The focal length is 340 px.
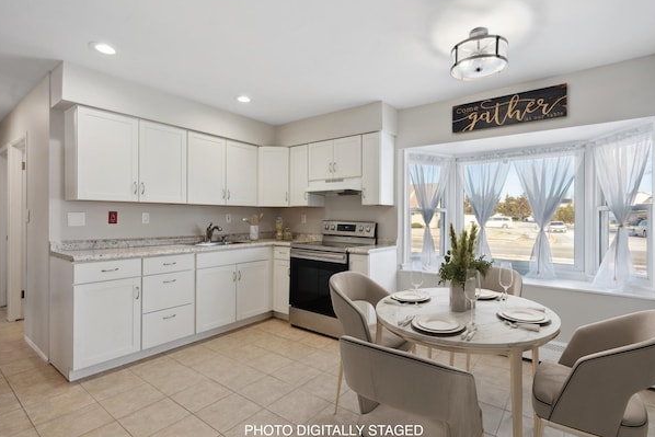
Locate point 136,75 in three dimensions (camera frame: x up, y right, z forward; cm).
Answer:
(123, -163, 292)

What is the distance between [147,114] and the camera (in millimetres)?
3193

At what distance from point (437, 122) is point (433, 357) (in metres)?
2.32

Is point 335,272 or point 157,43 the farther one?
point 335,272

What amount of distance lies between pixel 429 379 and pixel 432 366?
39 mm

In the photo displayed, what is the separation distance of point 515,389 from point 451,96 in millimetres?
2776

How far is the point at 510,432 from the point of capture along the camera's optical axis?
1.92 metres

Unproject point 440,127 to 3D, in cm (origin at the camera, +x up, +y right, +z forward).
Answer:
(94, 118, 347)

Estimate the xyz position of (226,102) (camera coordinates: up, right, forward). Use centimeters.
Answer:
(124, -108, 363)

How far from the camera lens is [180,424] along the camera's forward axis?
2.03m

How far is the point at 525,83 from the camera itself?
2946 millimetres

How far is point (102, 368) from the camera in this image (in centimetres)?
271

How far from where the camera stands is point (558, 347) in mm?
2813

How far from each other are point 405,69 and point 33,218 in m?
3.62

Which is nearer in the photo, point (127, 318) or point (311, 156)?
point (127, 318)

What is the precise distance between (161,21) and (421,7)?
5.20 ft

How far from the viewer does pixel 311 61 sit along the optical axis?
2661 mm

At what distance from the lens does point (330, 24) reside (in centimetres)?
213

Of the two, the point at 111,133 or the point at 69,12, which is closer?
the point at 69,12

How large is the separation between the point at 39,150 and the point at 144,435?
2.65 meters

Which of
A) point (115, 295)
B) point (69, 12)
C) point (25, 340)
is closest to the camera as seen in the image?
point (69, 12)

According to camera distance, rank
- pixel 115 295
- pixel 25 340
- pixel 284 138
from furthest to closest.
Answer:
pixel 284 138 → pixel 25 340 → pixel 115 295

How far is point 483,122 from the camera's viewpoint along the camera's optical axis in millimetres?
3172
